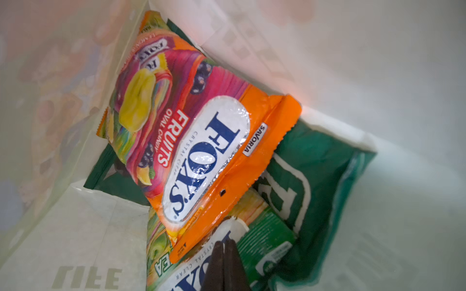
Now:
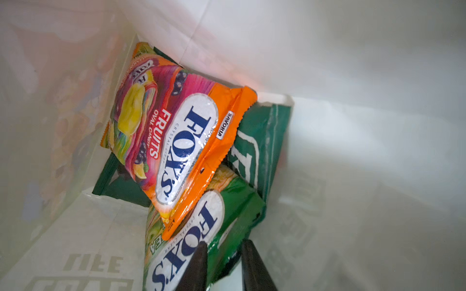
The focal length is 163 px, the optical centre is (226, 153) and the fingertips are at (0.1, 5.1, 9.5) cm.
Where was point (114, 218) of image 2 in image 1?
[110, 220]
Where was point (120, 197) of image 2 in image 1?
[116, 194]
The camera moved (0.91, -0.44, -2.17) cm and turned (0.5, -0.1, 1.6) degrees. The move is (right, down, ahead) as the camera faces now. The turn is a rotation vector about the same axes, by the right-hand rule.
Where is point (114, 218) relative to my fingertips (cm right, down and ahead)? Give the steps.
Match in image 1: (110, 220)
Lens distortion: small
Corrected for the turn = (110, 220) rotated by (-0.5, 0.1, -1.6) degrees = (112, 225)
Disparity in y = 225 - 218 = 7 px, too small to triangulate
Depth ≈ 20.6 cm
Right of the camera ≈ -14.0 cm
Down from the camera ≈ 7.6 cm
Offset = (right, down, depth) - fingertips = (-14.0, 7.6, 20.6) - (0.1, 5.1, 9.5) = (-14.1, 2.5, 11.1) cm
Would the fingertips close on that exact spot? no
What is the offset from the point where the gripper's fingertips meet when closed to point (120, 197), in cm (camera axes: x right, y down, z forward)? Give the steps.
Match in image 1: (116, 194)
Lens distortion: small
Corrected for the turn = (116, 194) rotated by (-0.5, 0.1, -1.6) degrees = (117, 199)
Disparity in x = 117 - 120 = -3 px, too small to triangulate
Depth ≈ 22.4 cm
Right of the camera ≈ -14.4 cm
Down from the camera ≈ 5.6 cm
Offset = (right, down, depth) - fingertips = (-14.4, 5.6, 22.4) - (0.1, 5.1, 9.5) = (-14.5, 0.5, 12.9) cm
Would the fingertips close on that exact spot? no
